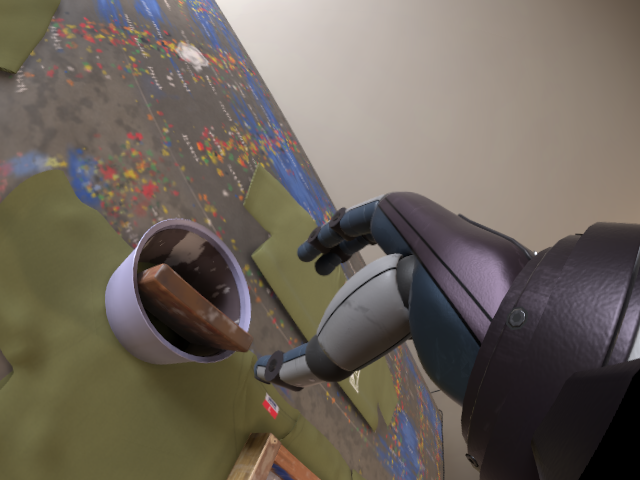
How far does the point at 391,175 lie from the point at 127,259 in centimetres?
94.3

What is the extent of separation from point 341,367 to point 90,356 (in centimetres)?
22.6

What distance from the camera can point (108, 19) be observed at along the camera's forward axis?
30.6cm

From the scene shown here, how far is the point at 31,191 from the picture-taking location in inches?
6.79

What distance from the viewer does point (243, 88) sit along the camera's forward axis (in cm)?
69.9

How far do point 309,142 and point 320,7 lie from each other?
528mm

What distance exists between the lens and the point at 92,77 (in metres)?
0.268

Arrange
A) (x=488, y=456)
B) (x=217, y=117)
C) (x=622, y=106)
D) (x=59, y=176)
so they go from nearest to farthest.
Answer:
1. (x=488, y=456)
2. (x=59, y=176)
3. (x=217, y=117)
4. (x=622, y=106)

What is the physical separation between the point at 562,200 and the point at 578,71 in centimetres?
52.6

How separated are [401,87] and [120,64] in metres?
0.858

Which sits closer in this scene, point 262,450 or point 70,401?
point 70,401

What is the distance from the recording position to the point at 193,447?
221mm

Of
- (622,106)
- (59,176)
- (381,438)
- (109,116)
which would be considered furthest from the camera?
(622,106)

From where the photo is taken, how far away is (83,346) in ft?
0.581

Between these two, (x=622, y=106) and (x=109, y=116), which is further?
(x=622, y=106)

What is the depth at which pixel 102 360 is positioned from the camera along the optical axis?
0.614 feet

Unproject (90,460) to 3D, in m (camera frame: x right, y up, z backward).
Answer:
(-0.179, -0.172, -0.131)

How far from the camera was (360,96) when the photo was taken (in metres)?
0.935

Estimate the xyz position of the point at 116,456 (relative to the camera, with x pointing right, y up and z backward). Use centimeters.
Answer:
(-16.7, -17.7, -15.2)

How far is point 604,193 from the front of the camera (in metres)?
0.802

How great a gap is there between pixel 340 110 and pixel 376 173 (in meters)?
0.261

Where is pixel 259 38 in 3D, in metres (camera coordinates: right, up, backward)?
(-0.230, 0.767, -0.919)
